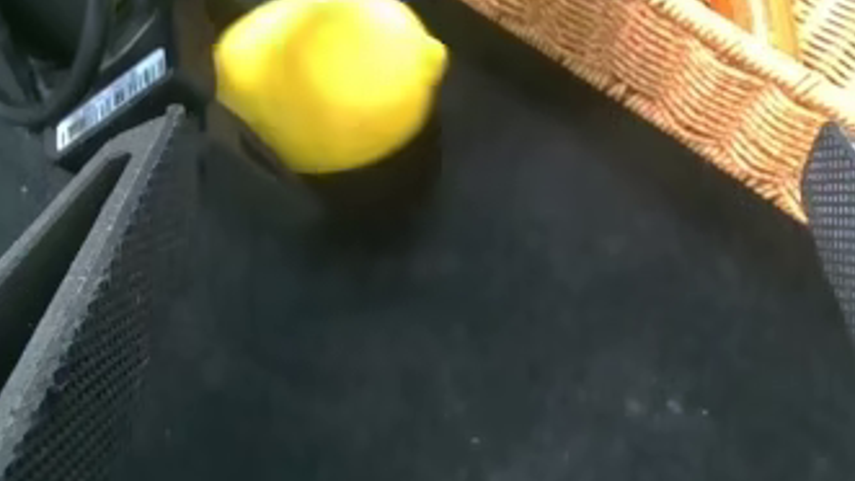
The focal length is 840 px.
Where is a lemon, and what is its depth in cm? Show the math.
Position in the image: (329, 60)
Endpoints: (265, 4), (403, 143)
Apparent span = sqrt((403 - 265)^2 + (143 - 4)^2) = 196 px
Real span ≈ 6.7 cm
Depth = focal length * real span / apparent span = 840 * 6.7 / 196 = 28.7 cm
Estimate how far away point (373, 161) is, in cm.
32.6
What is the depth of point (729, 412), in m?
0.275
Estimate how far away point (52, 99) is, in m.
0.223
